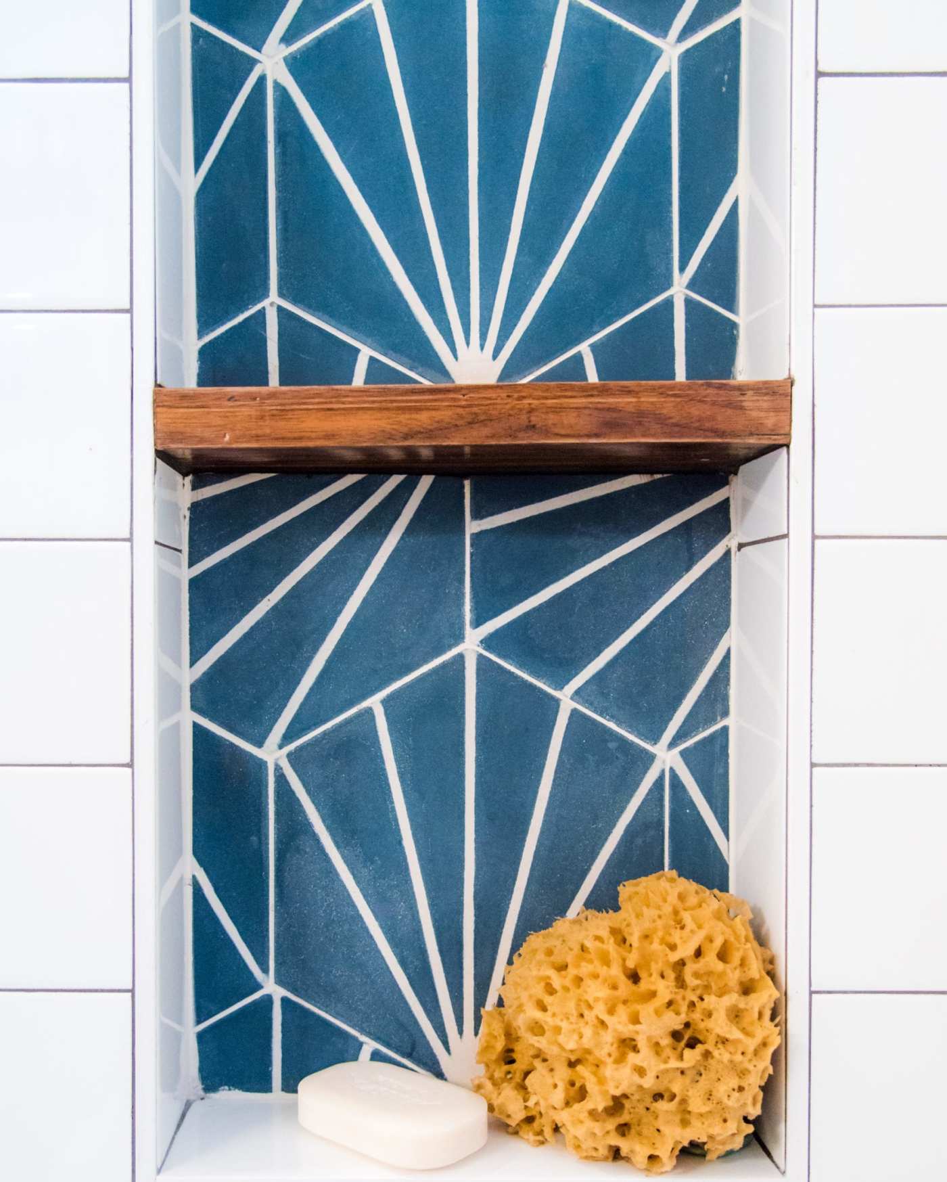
Edge to edge, the natural sea sponge near column 636, row 1028 spans 14 cm.
The camera is separated from the dark wood shelf edge by 68 cm.
Going straight from the dark wood shelf edge near column 472, row 425 to the white bar of soap near column 393, row 1114 covers 32 cm.
